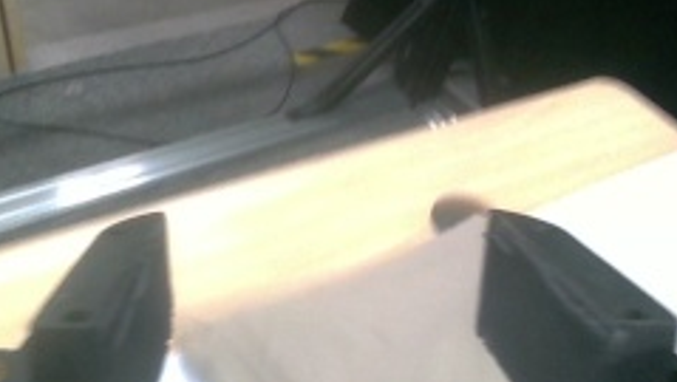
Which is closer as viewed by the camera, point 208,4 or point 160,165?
point 160,165

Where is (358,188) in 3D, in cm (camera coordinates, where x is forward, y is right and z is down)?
(40.0, 1.1, -0.1)

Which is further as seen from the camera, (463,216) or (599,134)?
(599,134)

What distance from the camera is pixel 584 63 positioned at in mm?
1287

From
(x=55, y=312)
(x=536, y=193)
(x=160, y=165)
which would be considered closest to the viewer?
(x=55, y=312)

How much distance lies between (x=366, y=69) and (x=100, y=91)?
64.3 centimetres

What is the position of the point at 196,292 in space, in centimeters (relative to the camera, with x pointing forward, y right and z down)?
(31.7, -7.5, 5.4)

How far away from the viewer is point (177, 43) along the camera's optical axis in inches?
61.93

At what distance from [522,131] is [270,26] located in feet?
4.42

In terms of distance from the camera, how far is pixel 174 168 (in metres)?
1.28

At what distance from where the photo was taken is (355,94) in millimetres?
1589

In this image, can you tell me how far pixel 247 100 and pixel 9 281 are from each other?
1230 millimetres

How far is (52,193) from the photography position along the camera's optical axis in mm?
1151

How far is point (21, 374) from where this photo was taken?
6.0cm

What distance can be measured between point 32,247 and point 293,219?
148 millimetres

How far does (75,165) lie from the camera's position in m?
1.22

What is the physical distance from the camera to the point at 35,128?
4.142 ft

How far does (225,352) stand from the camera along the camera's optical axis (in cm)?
27.2

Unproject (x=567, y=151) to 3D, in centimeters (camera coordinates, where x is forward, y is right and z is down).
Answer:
(47.7, 16.7, -2.8)

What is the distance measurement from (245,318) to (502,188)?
22.1 cm

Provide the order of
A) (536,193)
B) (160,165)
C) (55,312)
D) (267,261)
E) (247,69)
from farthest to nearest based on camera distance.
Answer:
(247,69), (160,165), (536,193), (267,261), (55,312)

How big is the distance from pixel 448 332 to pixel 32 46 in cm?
144.5

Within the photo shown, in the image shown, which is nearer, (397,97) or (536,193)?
(536,193)
